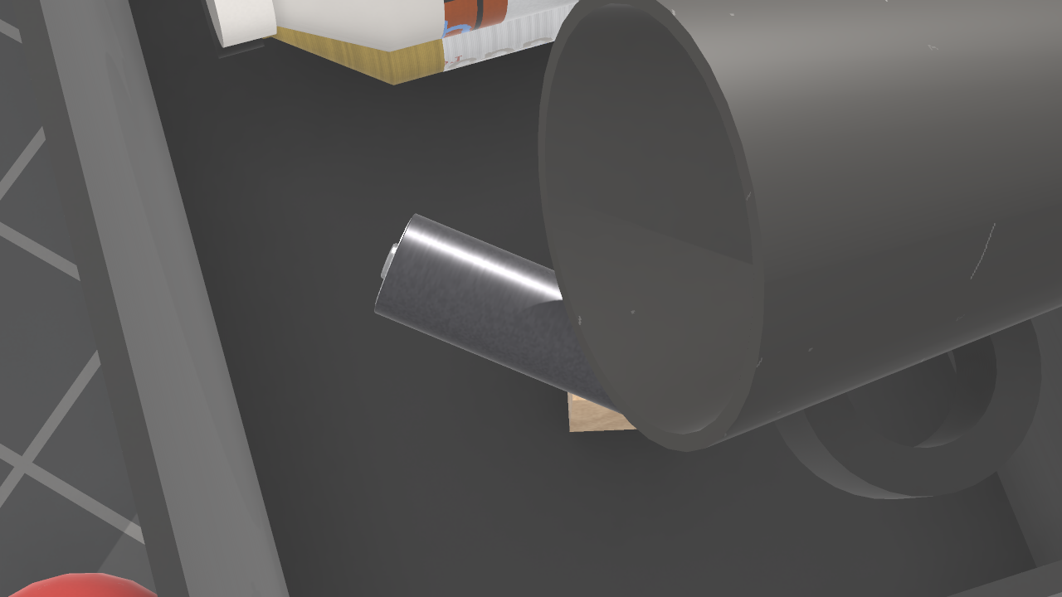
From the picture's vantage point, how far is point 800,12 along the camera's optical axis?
0.944ft

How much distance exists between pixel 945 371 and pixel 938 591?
0.203ft

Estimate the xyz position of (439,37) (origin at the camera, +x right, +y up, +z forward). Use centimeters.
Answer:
(-2.2, 6.4, 44.1)

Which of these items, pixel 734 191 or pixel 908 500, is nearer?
pixel 734 191

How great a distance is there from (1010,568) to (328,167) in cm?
21.9

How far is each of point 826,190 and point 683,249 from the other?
0.07 meters

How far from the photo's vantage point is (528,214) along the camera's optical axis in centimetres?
51.7

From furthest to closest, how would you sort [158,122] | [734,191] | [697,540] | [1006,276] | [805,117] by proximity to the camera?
[158,122], [697,540], [734,191], [1006,276], [805,117]

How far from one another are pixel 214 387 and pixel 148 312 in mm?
108

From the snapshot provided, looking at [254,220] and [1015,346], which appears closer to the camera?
[1015,346]

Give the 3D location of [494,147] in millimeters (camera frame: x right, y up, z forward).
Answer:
(-11, 44, 524)

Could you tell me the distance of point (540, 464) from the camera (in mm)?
491

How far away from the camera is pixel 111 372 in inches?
10.69

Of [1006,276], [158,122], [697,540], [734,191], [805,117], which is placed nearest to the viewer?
[805,117]

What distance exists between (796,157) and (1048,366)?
18.8 cm

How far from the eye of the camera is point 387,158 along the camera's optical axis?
0.52 metres

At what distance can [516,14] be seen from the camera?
0.44 m

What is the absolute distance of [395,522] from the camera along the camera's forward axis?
48.5 centimetres

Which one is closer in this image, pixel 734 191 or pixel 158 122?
pixel 734 191

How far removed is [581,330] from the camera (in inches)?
13.02

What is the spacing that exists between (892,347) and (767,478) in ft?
0.66

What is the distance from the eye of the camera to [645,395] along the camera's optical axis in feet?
1.05

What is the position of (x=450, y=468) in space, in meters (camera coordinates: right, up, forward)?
(-0.022, -0.046, 0.490)
